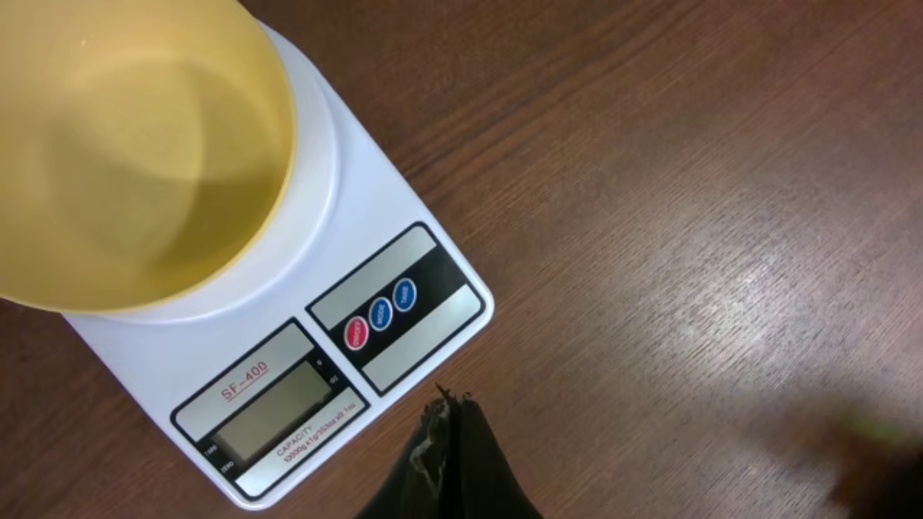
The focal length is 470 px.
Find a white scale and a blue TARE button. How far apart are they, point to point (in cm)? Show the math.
White scale: pixel (264, 365), depth ≈ 21.0 cm
Blue TARE button: pixel (405, 289), depth ≈ 22.3 cm
Offset in the image plane ≈ 7.1 cm
Depth offset = 22.3 - 21.0 = 1.3 cm
Total distance = sqrt(offset in the image plane^2 + depth offset^2) = sqrt(7.1^2 + 1.3^2) = 7.2 cm
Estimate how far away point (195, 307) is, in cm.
19.3
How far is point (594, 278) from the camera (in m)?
0.261
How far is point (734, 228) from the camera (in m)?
0.278
